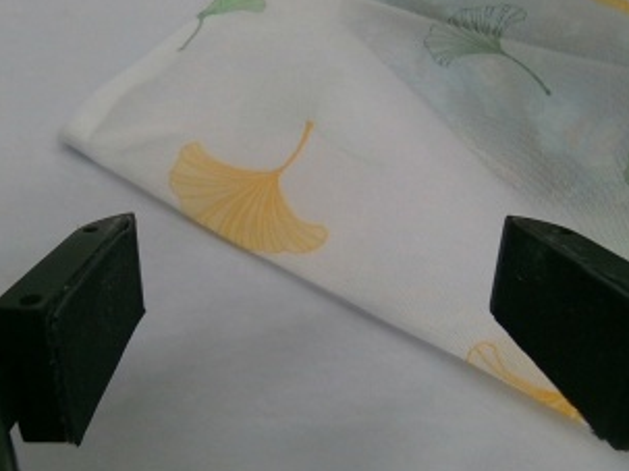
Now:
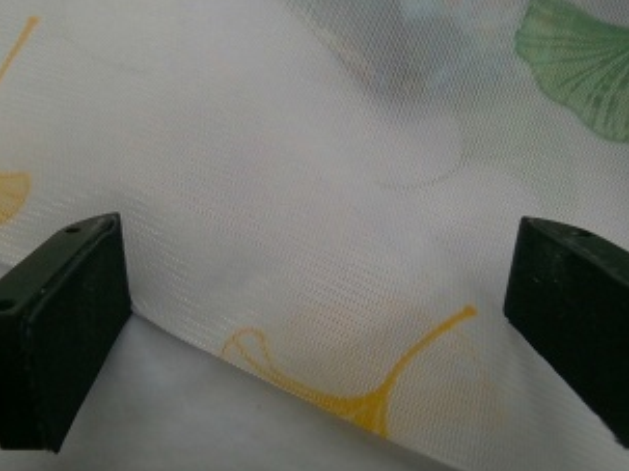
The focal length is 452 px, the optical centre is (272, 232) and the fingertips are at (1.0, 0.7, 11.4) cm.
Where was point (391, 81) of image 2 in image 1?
[540, 190]
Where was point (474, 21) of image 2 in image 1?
[590, 161]
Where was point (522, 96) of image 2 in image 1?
out of view
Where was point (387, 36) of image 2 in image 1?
[531, 161]
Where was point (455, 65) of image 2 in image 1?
[583, 186]
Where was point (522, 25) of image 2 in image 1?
[627, 167]
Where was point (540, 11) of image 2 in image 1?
out of view
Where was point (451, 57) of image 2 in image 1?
[579, 181]
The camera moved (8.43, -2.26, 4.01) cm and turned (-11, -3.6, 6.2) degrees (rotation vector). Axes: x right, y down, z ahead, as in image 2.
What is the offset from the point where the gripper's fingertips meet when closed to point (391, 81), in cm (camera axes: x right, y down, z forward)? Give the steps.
Match in image 1: (540, 190)
Lens distortion: small
Corrected for the turn = (540, 190) rotated by (11, 3.6, -6.2) degrees = (582, 63)
Disparity in x = 582 - 391 = 191 px
Pixels from centre = 582 - 272 = 310 px
Depth = (focal length * move right - pixels from centre * move ahead) / disparity = (452 * 8.43 - 310 * 4.01) / 191 = (3810.36 - 1243.1) / 191 = 2567.26 / 191 = 13.4 cm
Right of the camera = (x - centre x) * depth / focal length = (391 - 272) * 13.4 / 452 = 3.5 cm
Down from the camera = (y - centre y) * depth / focal length = (81 - 232) * 13.4 / 452 = -4.5 cm
From the fingertips = (right, down, depth) - fingertips = (3.5, -4.5, 13.4) - (1.0, 0.7, 11.4) = (2.5, -5.2, 2.0) cm
Between the fingers? no
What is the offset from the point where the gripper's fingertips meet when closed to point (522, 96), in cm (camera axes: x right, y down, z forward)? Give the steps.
Match in image 1: out of view, so can't triangulate
Estimated depth ~ 12.1 cm
Right of the camera = (x - centre x) * depth / focal length = (522 - 272) * 12.1 / 452 = 6.7 cm
Down from the camera = (y - centre y) * depth / focal length = (96 - 232) * 12.1 / 452 = -3.6 cm
From the fingertips = (right, down, depth) - fingertips = (6.7, -3.6, 12.1) - (1.0, 0.7, 11.4) = (5.7, -4.3, 0.7) cm
Between the fingers? no
